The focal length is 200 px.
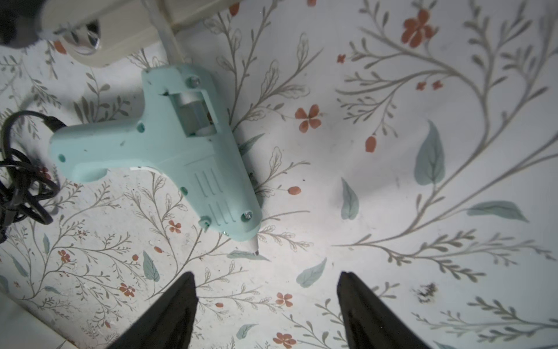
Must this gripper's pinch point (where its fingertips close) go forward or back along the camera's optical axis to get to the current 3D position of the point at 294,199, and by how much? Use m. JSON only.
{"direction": "forward", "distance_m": 0.033}

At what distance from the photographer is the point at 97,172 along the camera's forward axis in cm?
12.7

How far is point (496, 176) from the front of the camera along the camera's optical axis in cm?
10.1

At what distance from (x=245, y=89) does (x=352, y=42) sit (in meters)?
0.058

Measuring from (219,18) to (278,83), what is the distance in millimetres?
43

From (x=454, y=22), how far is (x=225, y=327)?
0.256m

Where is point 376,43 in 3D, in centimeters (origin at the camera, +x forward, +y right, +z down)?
(9.3, 5.0, -5.6)

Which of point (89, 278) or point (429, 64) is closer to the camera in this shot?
point (429, 64)

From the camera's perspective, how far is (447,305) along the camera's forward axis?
0.424 ft

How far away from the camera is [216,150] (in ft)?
0.332

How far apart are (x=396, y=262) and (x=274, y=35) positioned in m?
0.147

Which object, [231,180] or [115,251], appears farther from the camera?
[115,251]

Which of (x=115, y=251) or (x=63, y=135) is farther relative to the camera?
(x=115, y=251)

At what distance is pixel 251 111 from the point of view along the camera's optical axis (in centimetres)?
11.5

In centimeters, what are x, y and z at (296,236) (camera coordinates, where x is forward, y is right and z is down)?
(13.7, 1.8, 4.3)

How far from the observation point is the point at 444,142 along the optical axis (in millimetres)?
100

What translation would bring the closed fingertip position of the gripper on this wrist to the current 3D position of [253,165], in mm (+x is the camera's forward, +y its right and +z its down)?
(31, -11, -54)

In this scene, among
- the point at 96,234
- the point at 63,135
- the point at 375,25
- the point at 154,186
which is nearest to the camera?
the point at 375,25

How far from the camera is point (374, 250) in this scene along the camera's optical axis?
0.128 metres

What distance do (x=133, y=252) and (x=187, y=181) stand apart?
0.408 ft

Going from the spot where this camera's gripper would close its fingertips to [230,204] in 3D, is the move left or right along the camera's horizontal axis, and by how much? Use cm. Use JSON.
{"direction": "left", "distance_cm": 2.3}

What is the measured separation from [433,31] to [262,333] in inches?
9.10

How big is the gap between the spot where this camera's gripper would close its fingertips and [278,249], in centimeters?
4.9

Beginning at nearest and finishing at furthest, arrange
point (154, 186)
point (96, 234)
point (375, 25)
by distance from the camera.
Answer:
1. point (375, 25)
2. point (154, 186)
3. point (96, 234)

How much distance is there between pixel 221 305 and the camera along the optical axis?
178 mm

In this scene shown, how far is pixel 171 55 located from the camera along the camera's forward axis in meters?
0.101

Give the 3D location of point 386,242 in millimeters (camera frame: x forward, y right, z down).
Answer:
(124, 74, 42)
